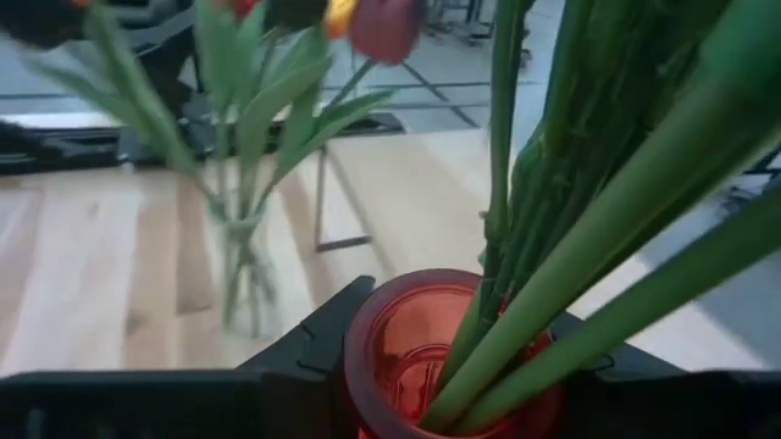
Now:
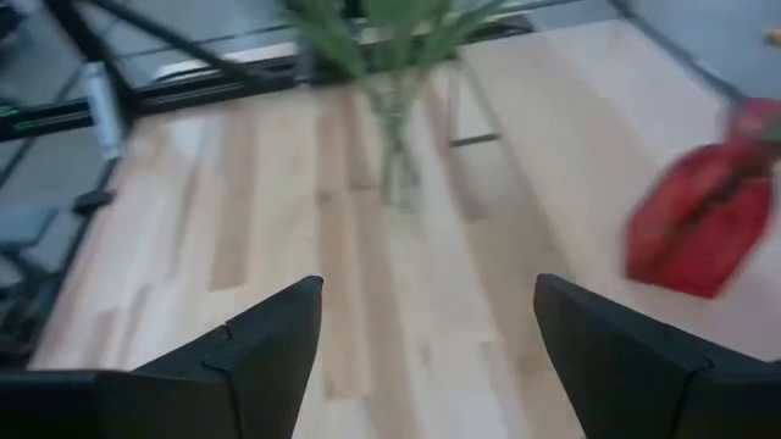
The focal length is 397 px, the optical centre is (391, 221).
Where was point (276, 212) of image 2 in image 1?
[52, 349]
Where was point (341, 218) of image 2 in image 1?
[160, 354]
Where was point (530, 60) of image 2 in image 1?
[406, 163]
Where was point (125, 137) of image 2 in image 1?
out of view
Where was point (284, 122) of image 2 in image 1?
[94, 211]
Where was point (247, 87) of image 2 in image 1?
[40, 161]
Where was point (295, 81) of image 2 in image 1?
[117, 158]
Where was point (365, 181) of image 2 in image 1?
[202, 296]
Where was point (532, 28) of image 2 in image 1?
[404, 128]
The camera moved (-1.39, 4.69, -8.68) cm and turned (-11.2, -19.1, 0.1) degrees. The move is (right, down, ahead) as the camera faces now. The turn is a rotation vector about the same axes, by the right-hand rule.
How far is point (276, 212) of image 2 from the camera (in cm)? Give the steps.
In image 1: (52, 349)
Lens distortion: small
With the camera's turn undone = (52, 349) rotated by (11.2, 19.1, -0.1) degrees = (243, 252)
Disparity in y = 252 − 212 = 40 px
Pixels from centre = 252 − 221 = 31 px
Depth = (focal length × move down − pixels from centre × move ahead) / disparity = (397 × 4.69 − 31 × (-8.68)) / 40 = (1861.93 − (-269.08)) / 40 = 2131.01 / 40 = 53.3 cm
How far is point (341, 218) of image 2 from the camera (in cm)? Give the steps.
In image 1: (160, 354)
Lens distortion: small
With the camera's turn undone = (160, 354) rotated by (11.2, 19.1, -0.1) degrees = (319, 261)
Disparity in y = 261 − 218 = 43 px
Pixels from centre = 261 − 221 = 40 px
Depth = (focal length × move down − pixels from centre × move ahead) / disparity = (397 × 4.69 − 40 × (-8.68)) / 43 = (1861.93 − (-347.2)) / 43 = 2209.13 / 43 = 51.4 cm
